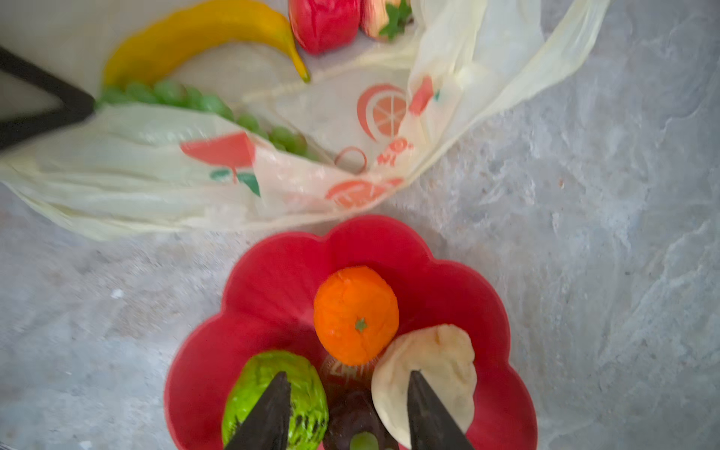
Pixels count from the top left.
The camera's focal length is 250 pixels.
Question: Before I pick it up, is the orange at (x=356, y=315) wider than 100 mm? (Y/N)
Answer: N

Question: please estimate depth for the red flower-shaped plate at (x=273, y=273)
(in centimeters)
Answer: The depth is 19.5 cm.

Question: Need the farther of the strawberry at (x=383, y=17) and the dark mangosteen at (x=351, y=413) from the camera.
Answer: The strawberry is the farther one.

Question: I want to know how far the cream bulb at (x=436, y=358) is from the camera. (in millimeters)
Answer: The camera is 166 mm from the cream bulb at (x=436, y=358).

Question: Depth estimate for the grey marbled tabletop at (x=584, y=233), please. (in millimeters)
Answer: 262 mm.

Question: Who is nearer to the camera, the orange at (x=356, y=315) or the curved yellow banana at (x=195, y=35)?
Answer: The nearer one is the orange.

